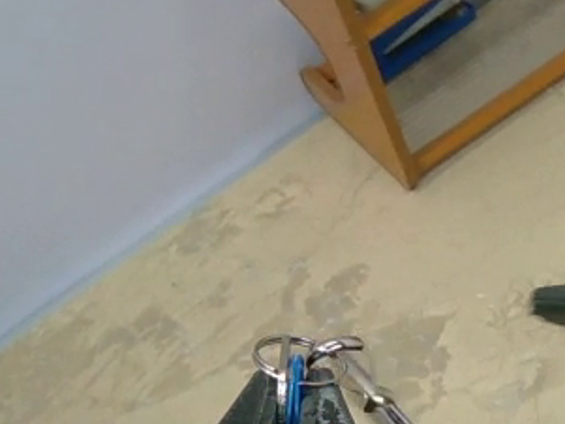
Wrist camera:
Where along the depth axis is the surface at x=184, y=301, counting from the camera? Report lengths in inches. 25.1 in
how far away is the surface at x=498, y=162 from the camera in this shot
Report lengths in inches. 23.0 in
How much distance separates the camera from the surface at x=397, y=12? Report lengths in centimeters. 49.8 cm
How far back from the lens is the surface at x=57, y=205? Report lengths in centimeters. 69.4 cm
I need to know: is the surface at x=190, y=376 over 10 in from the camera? yes
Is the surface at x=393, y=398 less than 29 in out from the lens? yes
